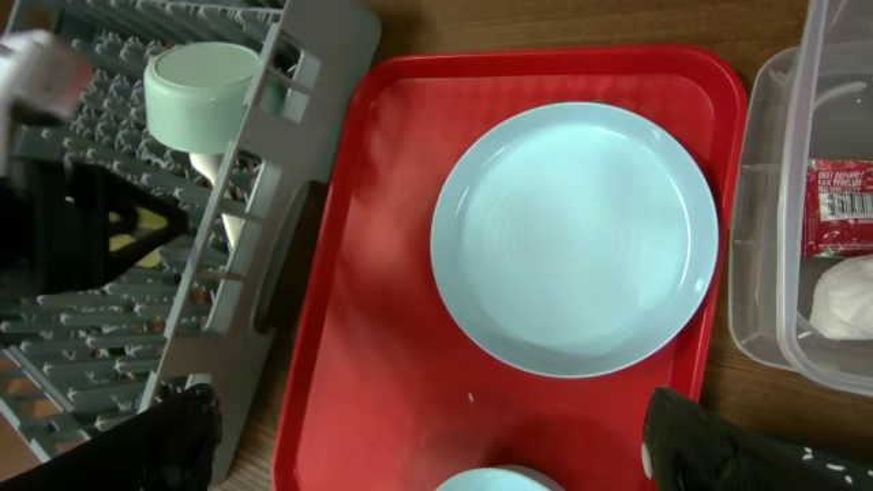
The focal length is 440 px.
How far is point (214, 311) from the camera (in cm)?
34.0
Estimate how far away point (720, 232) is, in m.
0.262
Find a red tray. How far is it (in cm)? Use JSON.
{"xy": [411, 411], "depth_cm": 34.3}
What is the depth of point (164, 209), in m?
0.277
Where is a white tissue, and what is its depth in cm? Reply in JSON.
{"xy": [840, 319], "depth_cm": 21.7}
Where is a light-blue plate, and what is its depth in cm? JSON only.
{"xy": [574, 229], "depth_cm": 30.7}
